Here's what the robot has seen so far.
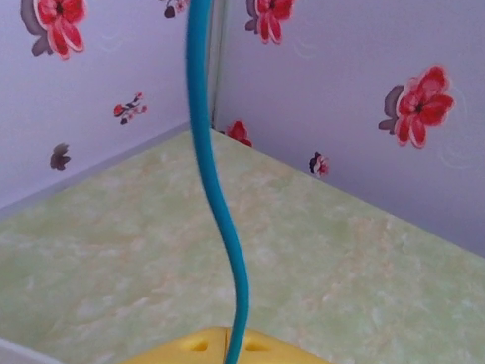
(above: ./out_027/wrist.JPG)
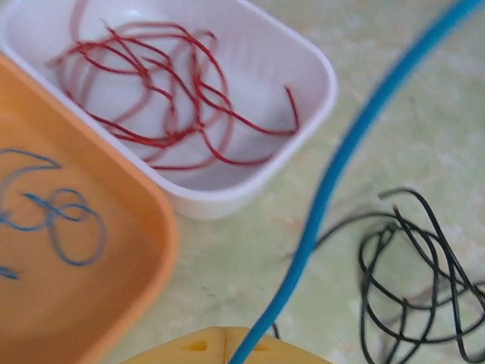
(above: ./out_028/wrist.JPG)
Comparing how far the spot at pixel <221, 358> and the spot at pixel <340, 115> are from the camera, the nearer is the spot at pixel <221, 358>.
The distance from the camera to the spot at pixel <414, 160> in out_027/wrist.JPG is 60 centimetres.
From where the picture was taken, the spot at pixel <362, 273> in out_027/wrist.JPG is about 47 centimetres away.
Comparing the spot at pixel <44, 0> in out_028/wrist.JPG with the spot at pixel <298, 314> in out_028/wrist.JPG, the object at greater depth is the spot at pixel <44, 0> in out_028/wrist.JPG.
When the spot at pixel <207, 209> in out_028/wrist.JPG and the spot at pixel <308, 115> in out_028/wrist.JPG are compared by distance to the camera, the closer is the spot at pixel <207, 209> in out_028/wrist.JPG.
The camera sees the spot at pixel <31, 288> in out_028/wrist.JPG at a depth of 26 centimetres.
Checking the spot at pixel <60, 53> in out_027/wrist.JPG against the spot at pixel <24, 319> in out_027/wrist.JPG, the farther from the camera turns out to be the spot at pixel <60, 53> in out_027/wrist.JPG.
